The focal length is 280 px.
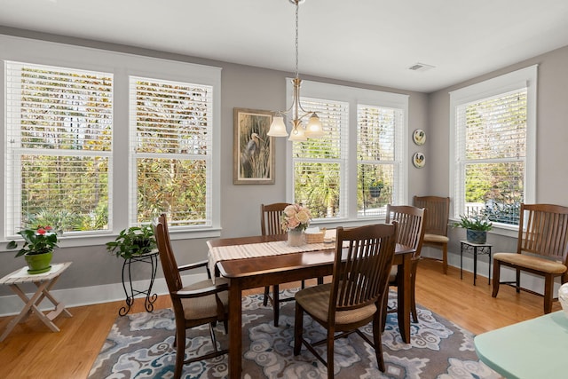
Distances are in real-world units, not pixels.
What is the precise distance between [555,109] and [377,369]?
3460 millimetres

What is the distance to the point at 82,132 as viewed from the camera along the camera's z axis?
9.79 ft

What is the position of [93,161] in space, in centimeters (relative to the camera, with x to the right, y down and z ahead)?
(-204, -30, 304)

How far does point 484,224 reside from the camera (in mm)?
3697

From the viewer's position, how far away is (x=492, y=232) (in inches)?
153

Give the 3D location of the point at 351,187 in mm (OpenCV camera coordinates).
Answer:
(1006, -27, 4262)

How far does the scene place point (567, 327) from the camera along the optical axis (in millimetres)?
1352

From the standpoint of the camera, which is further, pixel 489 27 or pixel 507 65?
pixel 507 65

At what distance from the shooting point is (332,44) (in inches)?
121

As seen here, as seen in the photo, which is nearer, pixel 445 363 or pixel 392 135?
pixel 445 363

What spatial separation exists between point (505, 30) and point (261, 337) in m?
3.67

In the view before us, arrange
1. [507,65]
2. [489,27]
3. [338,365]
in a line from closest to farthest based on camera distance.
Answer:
[338,365], [489,27], [507,65]

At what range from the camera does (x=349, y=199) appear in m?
4.25

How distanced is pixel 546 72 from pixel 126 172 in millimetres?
4904

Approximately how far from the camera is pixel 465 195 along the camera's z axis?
171 inches

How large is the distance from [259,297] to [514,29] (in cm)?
376

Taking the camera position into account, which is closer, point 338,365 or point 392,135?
point 338,365

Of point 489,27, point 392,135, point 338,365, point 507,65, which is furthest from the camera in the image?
point 392,135

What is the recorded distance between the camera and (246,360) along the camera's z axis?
2.08m

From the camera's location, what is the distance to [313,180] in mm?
4066

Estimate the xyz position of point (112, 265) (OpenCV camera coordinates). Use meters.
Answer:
(-1.88, 0.83, 3.10)

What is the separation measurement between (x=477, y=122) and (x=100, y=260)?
17.0 feet

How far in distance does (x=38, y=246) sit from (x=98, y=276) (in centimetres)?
72
